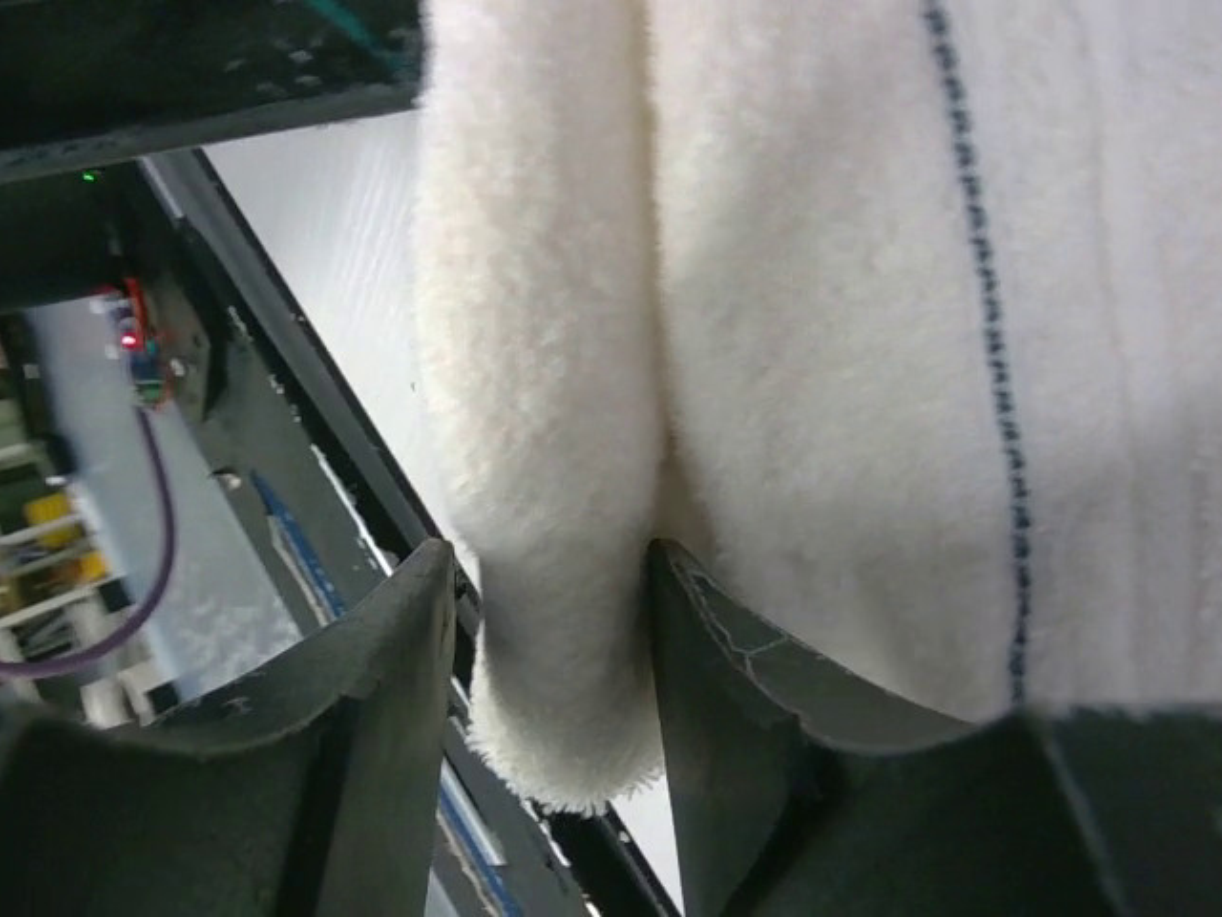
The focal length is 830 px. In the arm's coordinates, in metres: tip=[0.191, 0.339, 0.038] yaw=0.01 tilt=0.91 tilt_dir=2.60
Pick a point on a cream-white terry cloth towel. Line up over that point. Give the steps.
Cream-white terry cloth towel: at (904, 262)
Going straight down, the gripper lands at: (550, 554)
Gap right in the image ≈ 0.040 m
Gap up in the image ≈ 0.055 m
Image right, in the arm's axes = (cos(yaw), sin(yaw)) = (cos(0.01), sin(0.01)) = (1.000, 0.010)
Image up, in the arm's axes = (-sin(yaw), cos(yaw)) = (-0.010, 1.000)
Move = gap right · image right + gap up · image up = 0.040 · (1.000, 0.010) + 0.055 · (-0.010, 1.000) = (0.039, 0.055) m
Goal = tip + move = (0.191, 0.339) + (0.039, 0.055) = (0.230, 0.394) m
Length of the move = √(0.039² + 0.055²) = 0.067 m
Lined up to begin with (within 0.02 m)? 0.067 ≥ 0.02, so no
